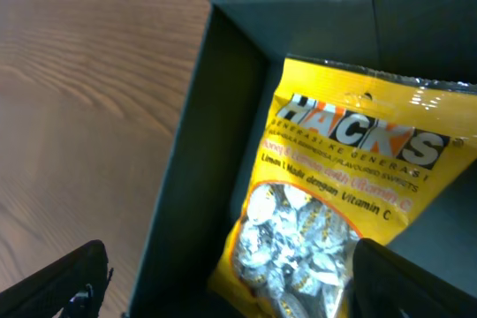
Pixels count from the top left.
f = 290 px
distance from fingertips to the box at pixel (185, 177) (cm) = 7
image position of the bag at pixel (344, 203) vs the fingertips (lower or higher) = higher
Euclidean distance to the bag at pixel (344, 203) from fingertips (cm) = 8
